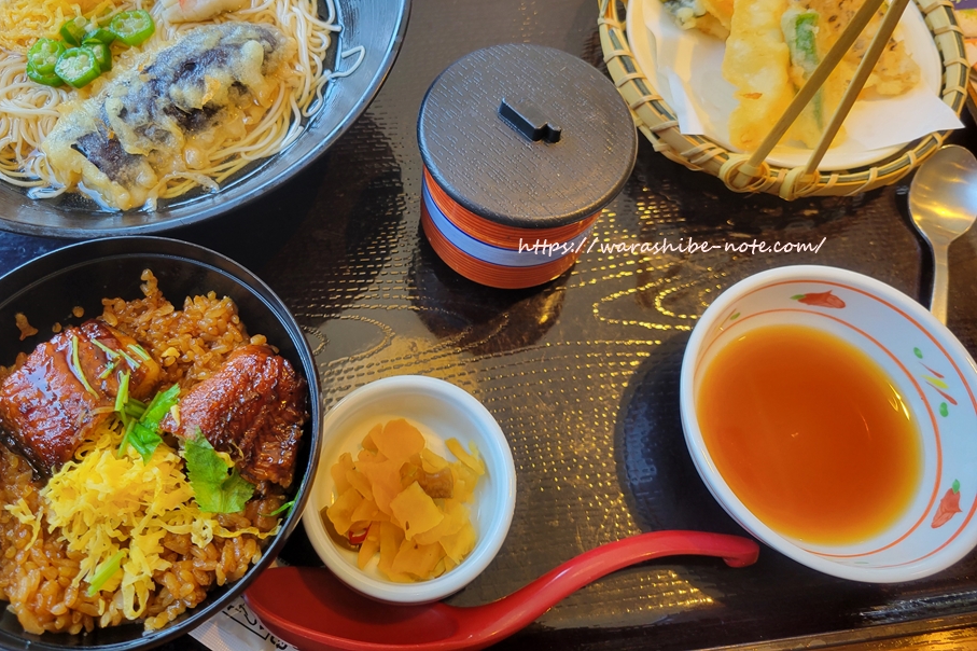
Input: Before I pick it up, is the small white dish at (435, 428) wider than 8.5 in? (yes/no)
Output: No
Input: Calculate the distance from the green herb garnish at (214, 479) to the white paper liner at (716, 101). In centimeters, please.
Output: Somewhere around 29 cm.
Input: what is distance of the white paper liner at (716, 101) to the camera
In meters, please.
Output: I'd say 0.37 m.
